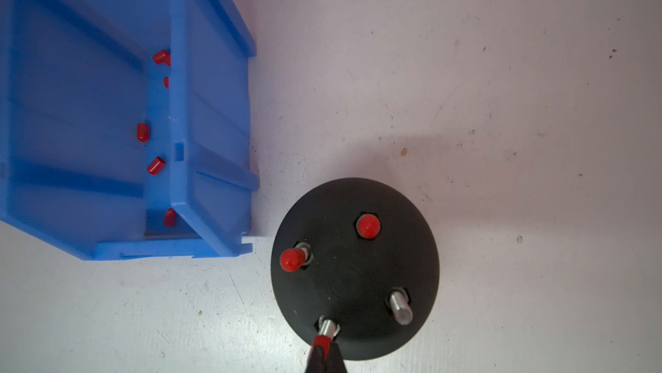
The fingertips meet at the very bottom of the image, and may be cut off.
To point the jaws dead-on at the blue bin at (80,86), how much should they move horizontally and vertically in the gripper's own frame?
23.1 centimetres left and 8.8 centimetres up
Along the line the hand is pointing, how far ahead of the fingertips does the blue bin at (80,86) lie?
18.7 centimetres
